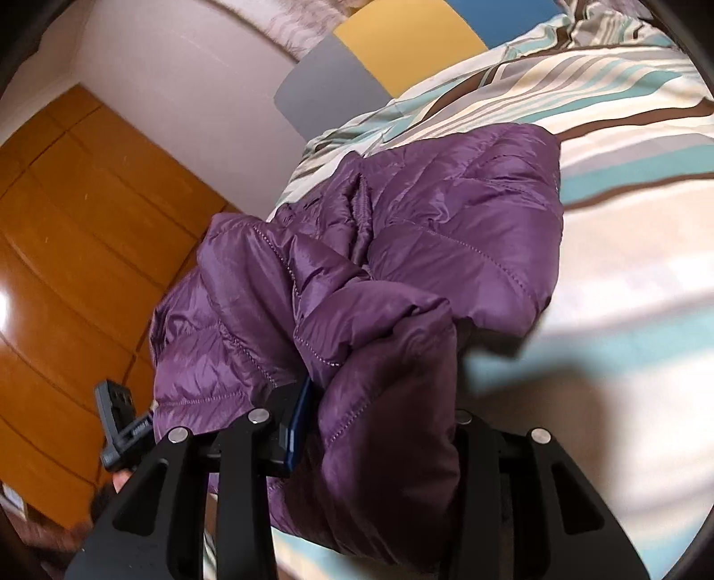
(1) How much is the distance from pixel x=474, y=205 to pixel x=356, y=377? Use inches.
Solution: Approx. 4.4 in
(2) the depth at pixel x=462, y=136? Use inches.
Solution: Approx. 6.8 in
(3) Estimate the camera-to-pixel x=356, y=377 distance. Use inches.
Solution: Approx. 3.1 in
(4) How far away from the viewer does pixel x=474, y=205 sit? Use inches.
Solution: Approx. 5.2 in
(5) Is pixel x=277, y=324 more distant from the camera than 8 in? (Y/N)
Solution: N
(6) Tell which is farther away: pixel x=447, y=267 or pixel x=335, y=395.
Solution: Pixel x=447, y=267
